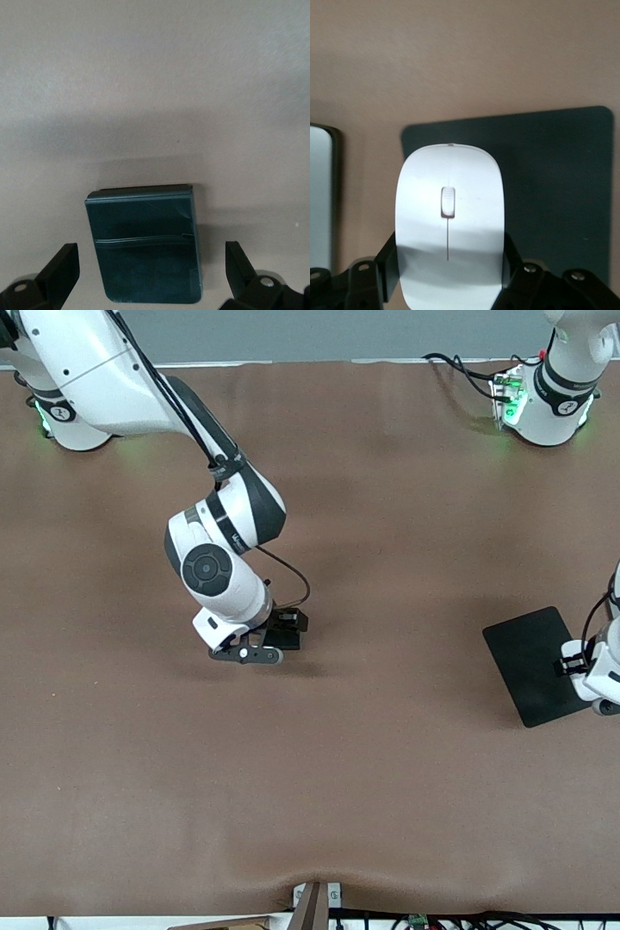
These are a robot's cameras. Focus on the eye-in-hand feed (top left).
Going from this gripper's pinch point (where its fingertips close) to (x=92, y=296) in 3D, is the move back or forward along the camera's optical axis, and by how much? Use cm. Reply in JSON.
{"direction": "forward", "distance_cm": 3.7}

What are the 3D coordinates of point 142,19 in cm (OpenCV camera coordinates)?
(-0.7, -7.9, 14.6)

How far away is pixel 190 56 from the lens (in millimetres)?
145

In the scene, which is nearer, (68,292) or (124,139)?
(68,292)

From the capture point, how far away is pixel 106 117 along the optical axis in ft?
0.538

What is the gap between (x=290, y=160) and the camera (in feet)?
0.482

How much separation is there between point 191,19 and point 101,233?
0.465ft

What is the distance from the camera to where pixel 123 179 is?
172mm

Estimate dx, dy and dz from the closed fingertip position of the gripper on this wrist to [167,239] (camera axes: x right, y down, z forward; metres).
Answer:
(0.010, -0.007, -0.006)

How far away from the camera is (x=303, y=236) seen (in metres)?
0.156

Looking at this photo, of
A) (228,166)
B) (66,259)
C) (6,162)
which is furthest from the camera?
(6,162)

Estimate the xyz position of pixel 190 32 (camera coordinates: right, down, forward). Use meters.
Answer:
(0.021, -0.071, 0.142)

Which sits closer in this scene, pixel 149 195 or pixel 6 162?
pixel 149 195

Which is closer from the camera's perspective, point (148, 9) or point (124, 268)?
point (148, 9)

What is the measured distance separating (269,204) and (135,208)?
0.281ft

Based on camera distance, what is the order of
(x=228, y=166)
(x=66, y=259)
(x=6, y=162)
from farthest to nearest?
(x=6, y=162)
(x=228, y=166)
(x=66, y=259)

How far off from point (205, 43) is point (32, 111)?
0.398ft

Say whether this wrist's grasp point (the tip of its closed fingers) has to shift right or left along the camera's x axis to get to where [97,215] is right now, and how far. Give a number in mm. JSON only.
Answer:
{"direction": "left", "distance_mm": 35}

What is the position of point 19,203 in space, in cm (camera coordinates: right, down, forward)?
(-10.2, 3.7, 19.3)

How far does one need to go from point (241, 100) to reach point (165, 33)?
0.059 meters

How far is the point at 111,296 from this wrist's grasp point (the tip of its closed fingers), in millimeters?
51

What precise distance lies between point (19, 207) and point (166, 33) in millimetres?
163

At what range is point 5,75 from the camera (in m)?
0.171

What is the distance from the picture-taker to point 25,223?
0.197 metres

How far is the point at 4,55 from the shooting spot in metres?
0.168

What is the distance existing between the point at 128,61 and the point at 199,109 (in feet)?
0.171

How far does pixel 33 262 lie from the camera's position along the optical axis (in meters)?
0.204
